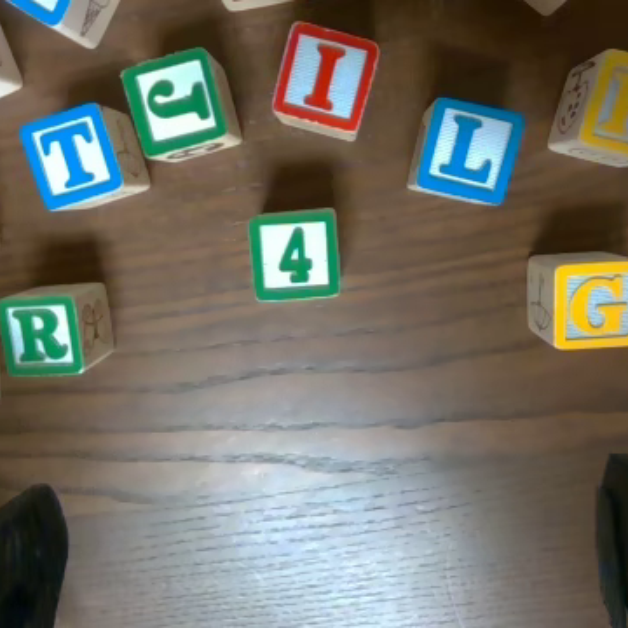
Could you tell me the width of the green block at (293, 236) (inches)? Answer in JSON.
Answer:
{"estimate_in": 1.2}
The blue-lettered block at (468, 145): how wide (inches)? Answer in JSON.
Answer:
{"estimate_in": 1.3}
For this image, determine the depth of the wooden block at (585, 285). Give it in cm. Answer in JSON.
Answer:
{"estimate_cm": 19.3}
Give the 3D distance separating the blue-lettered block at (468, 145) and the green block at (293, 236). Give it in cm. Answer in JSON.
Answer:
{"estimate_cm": 6.5}
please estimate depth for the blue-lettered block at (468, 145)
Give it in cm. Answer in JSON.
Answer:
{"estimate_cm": 18.6}
